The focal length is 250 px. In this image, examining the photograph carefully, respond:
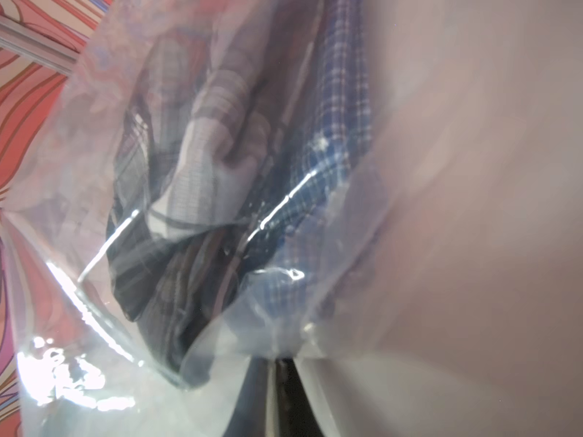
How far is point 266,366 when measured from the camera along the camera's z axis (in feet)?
0.260

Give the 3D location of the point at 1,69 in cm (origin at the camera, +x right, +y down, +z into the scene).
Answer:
(-47.8, -23.0, 36.6)

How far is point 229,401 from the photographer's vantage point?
0.121m

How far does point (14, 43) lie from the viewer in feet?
1.192

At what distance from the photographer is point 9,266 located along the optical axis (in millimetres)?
326

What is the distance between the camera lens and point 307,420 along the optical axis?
6.1 cm

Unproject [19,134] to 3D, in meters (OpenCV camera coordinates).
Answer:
(-0.477, -0.137, 0.392)

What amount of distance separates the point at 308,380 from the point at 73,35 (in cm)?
54.6

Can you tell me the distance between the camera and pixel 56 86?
1.353ft

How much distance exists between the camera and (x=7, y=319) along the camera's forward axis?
0.417 metres

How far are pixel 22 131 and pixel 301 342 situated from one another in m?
0.593

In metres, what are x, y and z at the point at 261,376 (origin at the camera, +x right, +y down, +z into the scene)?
(-0.009, 0.045, 0.074)

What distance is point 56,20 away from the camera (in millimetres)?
329

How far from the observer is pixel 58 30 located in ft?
1.156
